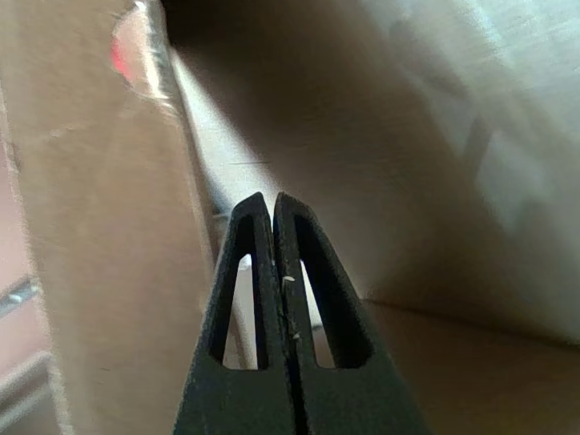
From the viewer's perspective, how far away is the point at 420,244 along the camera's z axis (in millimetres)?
252

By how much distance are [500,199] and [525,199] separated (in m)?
0.011

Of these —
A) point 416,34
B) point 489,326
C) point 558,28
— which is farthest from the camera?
point 489,326

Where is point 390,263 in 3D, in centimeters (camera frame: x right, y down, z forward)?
(5.6, 2.7, 30.9)

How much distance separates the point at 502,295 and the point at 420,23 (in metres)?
0.116

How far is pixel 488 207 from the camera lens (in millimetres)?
181

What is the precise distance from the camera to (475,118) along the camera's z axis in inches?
6.10

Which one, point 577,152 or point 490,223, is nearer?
point 577,152

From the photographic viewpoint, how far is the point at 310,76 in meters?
0.232

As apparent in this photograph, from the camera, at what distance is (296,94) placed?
0.849 feet

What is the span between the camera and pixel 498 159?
15.8cm

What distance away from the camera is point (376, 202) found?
0.869ft

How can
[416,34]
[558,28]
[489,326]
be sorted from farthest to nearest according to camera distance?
[489,326] → [416,34] → [558,28]

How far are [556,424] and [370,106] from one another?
0.122m

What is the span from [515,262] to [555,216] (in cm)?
3.9

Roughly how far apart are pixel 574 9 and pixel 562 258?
0.081 metres

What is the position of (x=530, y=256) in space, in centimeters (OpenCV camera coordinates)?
(7.7, 1.3, 17.8)

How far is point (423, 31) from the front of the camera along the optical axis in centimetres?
14.9

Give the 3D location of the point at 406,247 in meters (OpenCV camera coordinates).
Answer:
(0.058, 0.015, 0.272)

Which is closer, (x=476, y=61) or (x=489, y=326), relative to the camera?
(x=476, y=61)

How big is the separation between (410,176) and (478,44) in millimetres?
85

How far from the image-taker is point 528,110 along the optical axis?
0.442 feet
